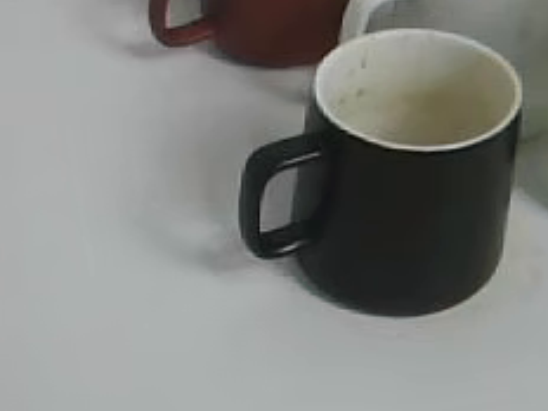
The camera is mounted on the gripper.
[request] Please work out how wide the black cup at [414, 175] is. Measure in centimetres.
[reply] 10.1 cm or so.
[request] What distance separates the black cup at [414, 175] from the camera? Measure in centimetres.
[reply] Roughly 43.3 cm.
